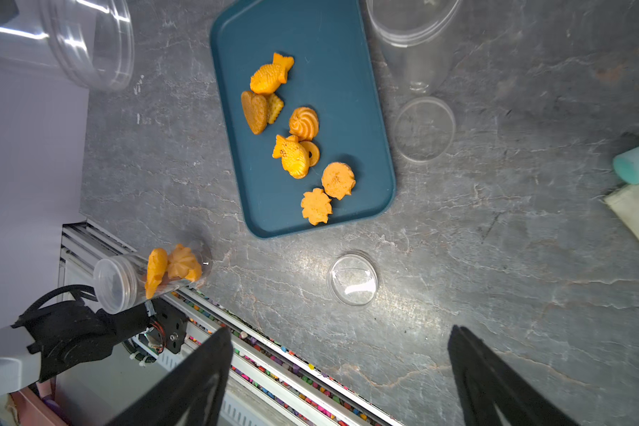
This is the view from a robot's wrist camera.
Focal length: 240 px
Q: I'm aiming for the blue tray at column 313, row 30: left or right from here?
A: left
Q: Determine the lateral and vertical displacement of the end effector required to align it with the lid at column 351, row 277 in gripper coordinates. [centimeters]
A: 1.2 cm to the right; 12.2 cm down
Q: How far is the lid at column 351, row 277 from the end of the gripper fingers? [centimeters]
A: 21.2 cm
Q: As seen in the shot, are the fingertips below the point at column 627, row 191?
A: yes
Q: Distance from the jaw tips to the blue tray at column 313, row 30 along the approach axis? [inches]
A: 11.8 in
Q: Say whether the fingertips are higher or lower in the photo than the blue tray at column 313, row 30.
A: lower
